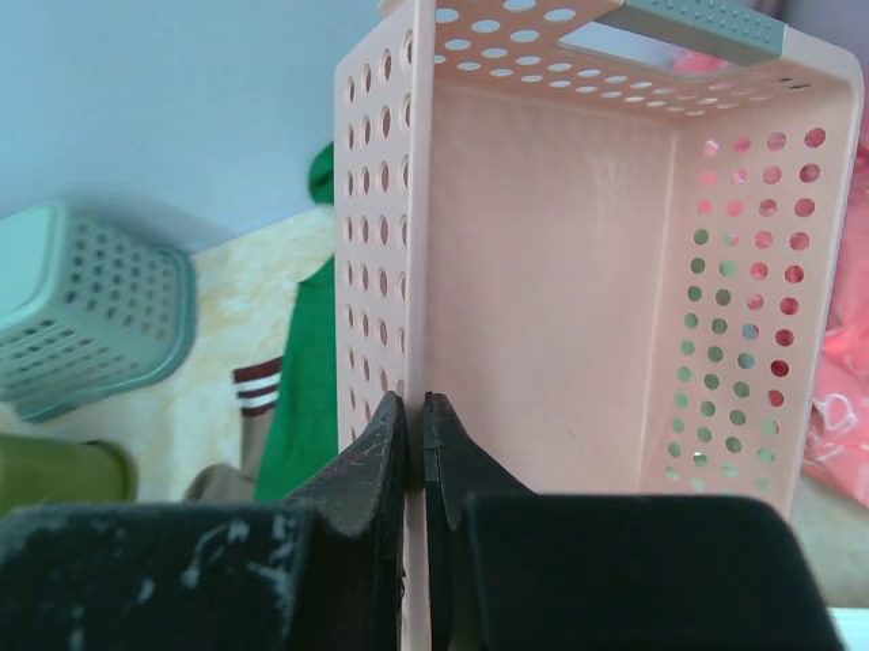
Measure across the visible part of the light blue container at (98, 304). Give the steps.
Real size ≈ 22.5 cm
Edge pixels: (97, 221), (97, 399)
Size in the image = 399 - 221 = 178 px
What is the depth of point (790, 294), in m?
0.241
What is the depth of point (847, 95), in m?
0.220
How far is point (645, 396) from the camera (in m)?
0.304
